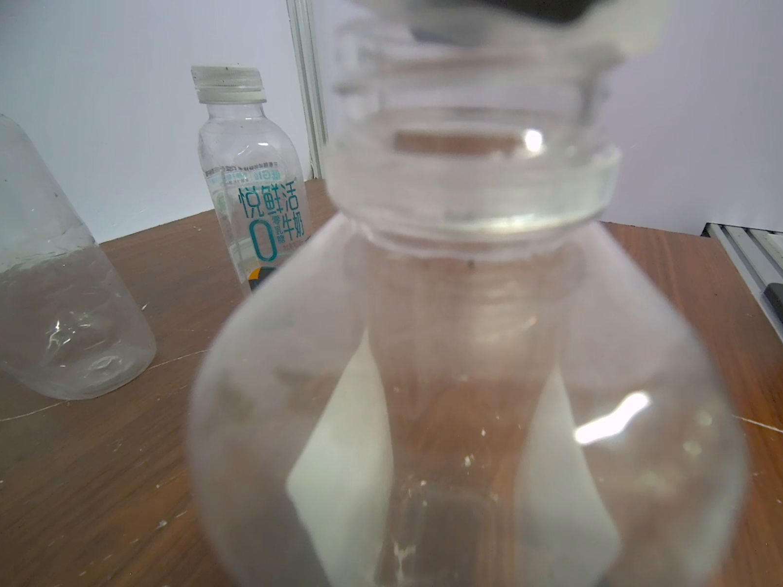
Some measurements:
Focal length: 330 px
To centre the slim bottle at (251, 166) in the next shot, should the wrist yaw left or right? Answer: left
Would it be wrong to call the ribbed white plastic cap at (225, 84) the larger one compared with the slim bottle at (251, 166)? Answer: yes
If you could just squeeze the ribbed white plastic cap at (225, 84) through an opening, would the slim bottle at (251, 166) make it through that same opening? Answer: no
